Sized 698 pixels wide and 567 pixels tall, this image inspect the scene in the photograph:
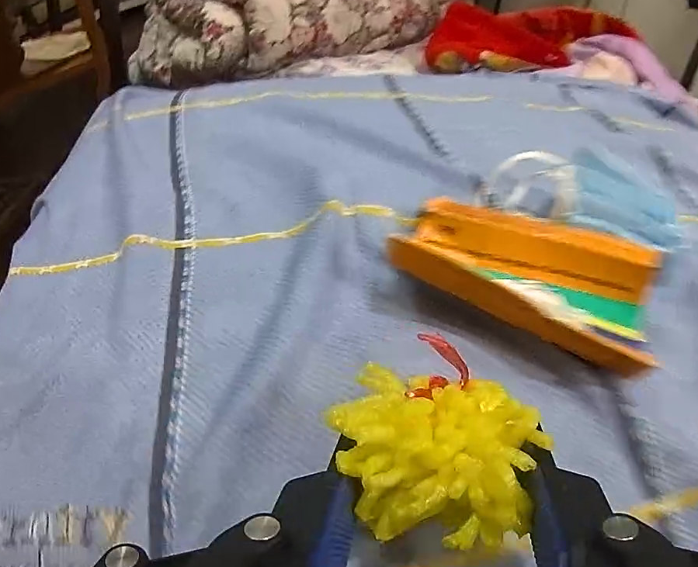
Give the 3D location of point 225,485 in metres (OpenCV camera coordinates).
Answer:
(-0.040, 0.061, 0.136)

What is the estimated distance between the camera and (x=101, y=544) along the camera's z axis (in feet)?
0.389

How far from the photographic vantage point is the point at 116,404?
0.507 feet

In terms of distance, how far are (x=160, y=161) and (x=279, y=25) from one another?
0.632 meters

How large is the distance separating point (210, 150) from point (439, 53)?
0.772 metres

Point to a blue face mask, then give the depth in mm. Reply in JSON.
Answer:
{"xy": [621, 202], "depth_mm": 198}

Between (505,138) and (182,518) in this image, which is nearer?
(182,518)

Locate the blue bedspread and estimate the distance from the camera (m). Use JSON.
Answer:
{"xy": [132, 326], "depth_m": 0.179}

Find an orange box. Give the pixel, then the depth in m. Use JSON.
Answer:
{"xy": [536, 279], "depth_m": 0.185}

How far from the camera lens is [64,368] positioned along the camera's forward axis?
16.5 cm

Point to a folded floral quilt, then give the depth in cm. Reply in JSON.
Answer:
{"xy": [303, 15], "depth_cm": 79.1}

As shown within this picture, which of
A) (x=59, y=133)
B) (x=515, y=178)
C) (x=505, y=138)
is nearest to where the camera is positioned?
(x=515, y=178)

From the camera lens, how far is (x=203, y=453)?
14.3 cm

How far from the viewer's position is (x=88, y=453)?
0.140 m

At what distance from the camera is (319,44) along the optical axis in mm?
839

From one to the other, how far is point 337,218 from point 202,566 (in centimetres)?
17.5

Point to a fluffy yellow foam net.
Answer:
(435,442)

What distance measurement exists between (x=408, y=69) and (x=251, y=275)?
82.3 centimetres

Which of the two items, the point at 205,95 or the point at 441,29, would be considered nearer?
the point at 205,95

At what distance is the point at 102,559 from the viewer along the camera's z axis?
0.068 metres

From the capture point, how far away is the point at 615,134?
0.315 m

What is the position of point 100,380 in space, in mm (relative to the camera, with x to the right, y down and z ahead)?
(-96, 34, 161)
